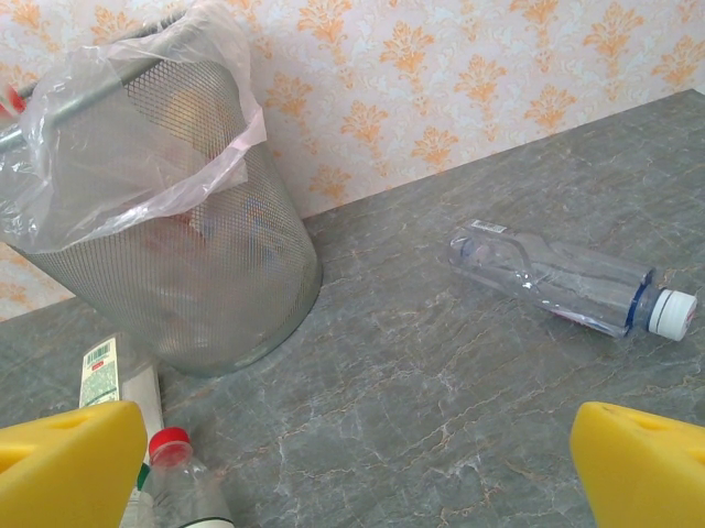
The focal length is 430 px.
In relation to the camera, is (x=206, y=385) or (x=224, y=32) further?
(x=206, y=385)

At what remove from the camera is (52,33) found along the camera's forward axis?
45.3 cm

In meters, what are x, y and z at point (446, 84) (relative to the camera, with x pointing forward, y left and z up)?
(0.494, -0.103, 0.203)

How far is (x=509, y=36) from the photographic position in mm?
461

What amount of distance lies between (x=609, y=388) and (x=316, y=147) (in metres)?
0.407

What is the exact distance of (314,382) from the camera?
39.5cm

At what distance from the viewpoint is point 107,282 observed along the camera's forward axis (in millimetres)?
341

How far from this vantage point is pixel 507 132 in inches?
20.92

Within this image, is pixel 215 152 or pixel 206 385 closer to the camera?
pixel 215 152

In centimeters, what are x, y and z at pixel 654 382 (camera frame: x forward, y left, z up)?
(28.9, -20.2, -8.3)

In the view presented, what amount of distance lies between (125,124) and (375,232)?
1.016 feet

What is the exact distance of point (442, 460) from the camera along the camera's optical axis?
30.4cm

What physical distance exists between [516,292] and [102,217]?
0.310 m

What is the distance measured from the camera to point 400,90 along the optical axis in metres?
0.498

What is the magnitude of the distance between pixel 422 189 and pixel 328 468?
1.141 feet

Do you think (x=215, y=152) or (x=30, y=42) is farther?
(x=30, y=42)

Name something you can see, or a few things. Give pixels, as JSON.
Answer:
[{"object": "clear bottle", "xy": [562, 281]}]

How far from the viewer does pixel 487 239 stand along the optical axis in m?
0.369
